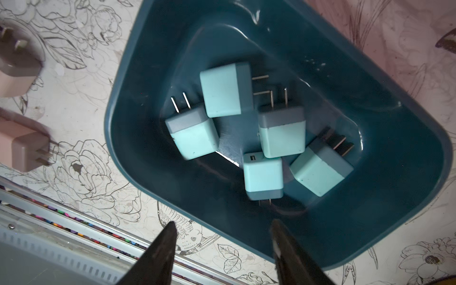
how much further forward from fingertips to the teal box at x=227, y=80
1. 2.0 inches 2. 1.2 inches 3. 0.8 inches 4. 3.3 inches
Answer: 4.
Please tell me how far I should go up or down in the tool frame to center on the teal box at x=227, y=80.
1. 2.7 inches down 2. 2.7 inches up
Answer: 2.
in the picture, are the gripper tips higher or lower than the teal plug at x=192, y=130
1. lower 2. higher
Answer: 1.
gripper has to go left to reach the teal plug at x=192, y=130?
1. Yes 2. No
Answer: 1.
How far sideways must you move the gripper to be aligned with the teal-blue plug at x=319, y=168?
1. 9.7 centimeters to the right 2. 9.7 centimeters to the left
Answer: 1.
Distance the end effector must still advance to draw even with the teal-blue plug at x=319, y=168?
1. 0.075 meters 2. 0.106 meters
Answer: 1.
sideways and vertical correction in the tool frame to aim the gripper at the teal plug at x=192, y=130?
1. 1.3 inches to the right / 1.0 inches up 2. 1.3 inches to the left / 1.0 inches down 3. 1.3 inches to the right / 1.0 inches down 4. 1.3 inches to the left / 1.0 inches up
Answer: 4.
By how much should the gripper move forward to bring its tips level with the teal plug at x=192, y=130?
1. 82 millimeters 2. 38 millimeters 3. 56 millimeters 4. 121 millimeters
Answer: 1.
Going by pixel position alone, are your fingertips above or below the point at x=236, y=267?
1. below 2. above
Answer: 2.
